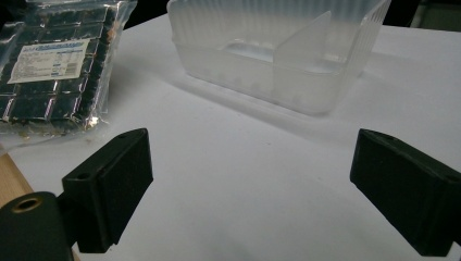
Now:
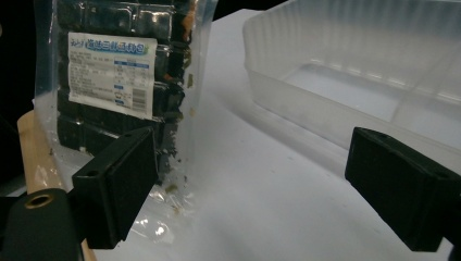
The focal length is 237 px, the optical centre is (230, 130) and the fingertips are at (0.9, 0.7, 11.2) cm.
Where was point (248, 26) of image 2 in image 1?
[172, 8]
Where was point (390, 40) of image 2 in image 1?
[288, 20]
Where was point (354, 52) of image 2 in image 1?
[266, 32]
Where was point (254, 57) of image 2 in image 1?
[182, 34]
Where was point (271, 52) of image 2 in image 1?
[197, 30]
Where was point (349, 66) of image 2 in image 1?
[264, 42]
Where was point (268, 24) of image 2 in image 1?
[191, 8]
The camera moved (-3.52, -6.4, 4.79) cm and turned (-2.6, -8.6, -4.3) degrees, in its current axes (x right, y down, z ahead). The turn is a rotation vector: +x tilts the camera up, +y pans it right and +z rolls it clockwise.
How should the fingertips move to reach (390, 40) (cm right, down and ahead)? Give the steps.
Match in image 1: (288, 20)
Lens distortion: small
Corrected for the turn = (288, 20) rotated by (2.6, 8.6, 4.3) degrees = (339, 7)
Disparity in x = 339 - 390 = -51 px
Pixels from centre = 339 - 230 = 109 px
Depth = (focal length * move right - pixels from centre * move ahead) / disparity = (237 * (-3.52) - 109 * 4.79) / (-51) = (-834.24 - 522.11) / (-51) = -1356.35 / (-51) = 26.6 cm
Right of the camera: about 18.2 cm
Down from the camera: about -10.2 cm
Offset = (right, down, depth) - fingertips = (18.2, -10.2, 26.6) - (0.9, 0.7, 11.2) = (17.3, -10.9, 15.4) cm
Between the fingers? no
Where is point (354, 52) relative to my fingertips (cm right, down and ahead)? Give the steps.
Match in image 1: (266, 32)
Lens distortion: small
Corrected for the turn = (266, 32) rotated by (2.6, 8.6, 4.3) degrees = (313, 20)
Disparity in x = 313 - 354 = -41 px
Pixels from centre = 313 - 230 = 83 px
Depth = (focal length * move right - pixels from centre * move ahead) / disparity = (237 * (-3.52) - 83 * 4.79) / (-41) = (-834.24 - 397.57) / (-41) = -1231.81 / (-41) = 30.0 cm
Right of the camera: about 15.9 cm
Down from the camera: about -9.9 cm
Offset = (right, down, depth) - fingertips = (15.9, -9.9, 30.0) - (0.9, 0.7, 11.2) = (15.0, -10.6, 18.8) cm
Between the fingers? no
